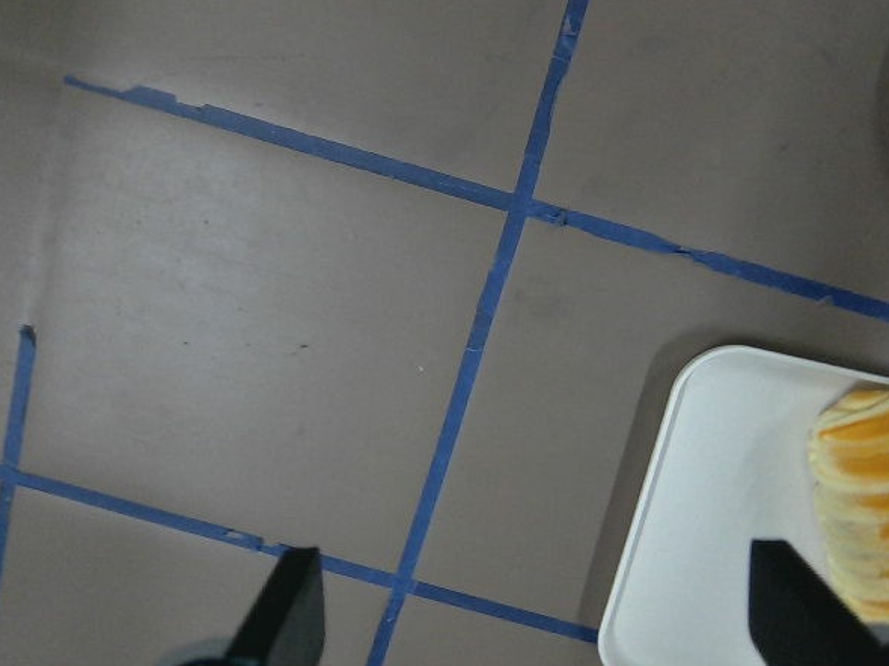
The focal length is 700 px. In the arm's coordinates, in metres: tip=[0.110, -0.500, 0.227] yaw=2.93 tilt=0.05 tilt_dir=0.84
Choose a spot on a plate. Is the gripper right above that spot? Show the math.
Plate: pixel (728, 482)
Spot straight below the gripper: (511, 345)
Offset right in the image ≈ 0.122 m
Offset up in the image ≈ -0.084 m
Image right, in the arm's axes = (cos(yaw), sin(yaw)) = (cos(2.93), sin(2.93)) = (-0.978, 0.210)
Image up, in the arm's axes = (-sin(yaw), cos(yaw)) = (-0.210, -0.978)
Move = offset right · image right + offset up · image up = 0.122 · (-0.978, 0.210) + (-0.084) · (-0.210, -0.978) = (-0.102, 0.108) m
Goal = tip + move = (0.110, -0.500) + (-0.102, 0.108) = (0.008, -0.392) m
Length of the move = √((-0.102)² + 0.108²) = 0.149 m
Lined up (within 0.02 m)? 0.149 ≥ 0.02, so no
